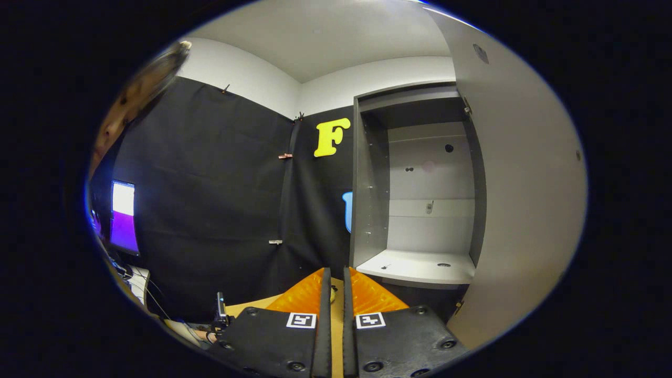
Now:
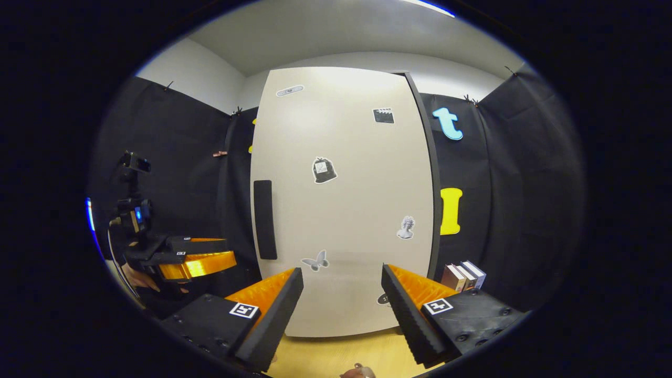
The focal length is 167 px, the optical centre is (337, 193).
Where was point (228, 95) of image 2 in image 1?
[287, 100]
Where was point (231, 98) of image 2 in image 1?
[290, 104]
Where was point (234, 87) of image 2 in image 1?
[292, 93]
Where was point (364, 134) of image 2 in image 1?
moved
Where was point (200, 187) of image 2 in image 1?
[265, 186]
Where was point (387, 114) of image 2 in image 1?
moved
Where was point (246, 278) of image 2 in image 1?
[299, 275]
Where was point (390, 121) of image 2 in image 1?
moved
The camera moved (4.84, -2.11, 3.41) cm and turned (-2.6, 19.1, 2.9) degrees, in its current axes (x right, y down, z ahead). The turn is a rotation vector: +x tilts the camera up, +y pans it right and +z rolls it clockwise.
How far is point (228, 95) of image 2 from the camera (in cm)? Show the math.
In image 1: (287, 100)
Lens distortion: too large to triangulate
Depth ≈ 107.7 cm
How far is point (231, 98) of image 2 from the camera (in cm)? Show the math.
In image 1: (290, 104)
Lens distortion: too large to triangulate
Depth ≈ 111.6 cm
